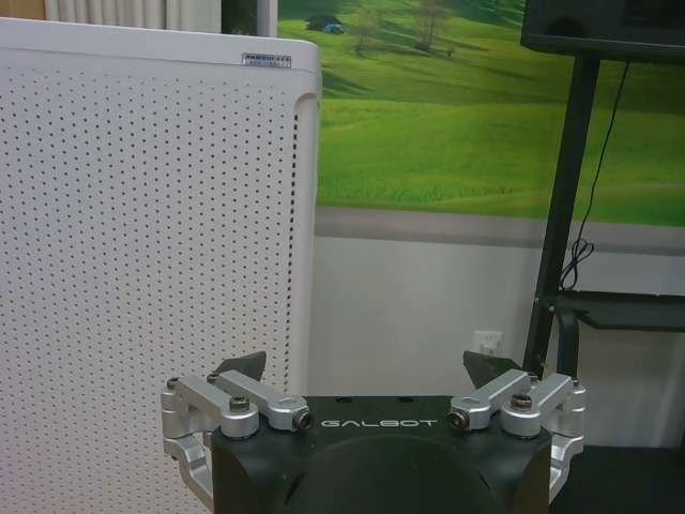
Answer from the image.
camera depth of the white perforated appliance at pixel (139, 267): 26.1 in
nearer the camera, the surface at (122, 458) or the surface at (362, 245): The surface at (122, 458)
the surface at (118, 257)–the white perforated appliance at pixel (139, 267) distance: 1.4 in
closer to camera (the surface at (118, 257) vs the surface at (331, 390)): The surface at (118, 257)
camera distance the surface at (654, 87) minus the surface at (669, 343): -6.5 in
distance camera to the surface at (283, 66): 23.7 in
